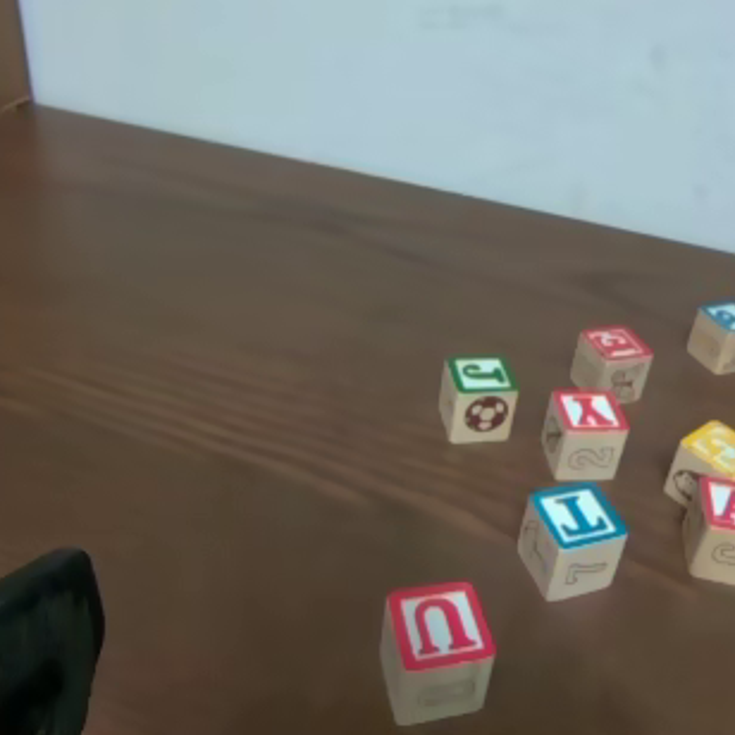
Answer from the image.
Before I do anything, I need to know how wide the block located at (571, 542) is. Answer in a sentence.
To grasp the block located at (571, 542), the gripper must open about 45 millimeters.

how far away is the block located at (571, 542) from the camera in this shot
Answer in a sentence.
As far as I can tell, the block located at (571, 542) is 289 millimeters from the camera.

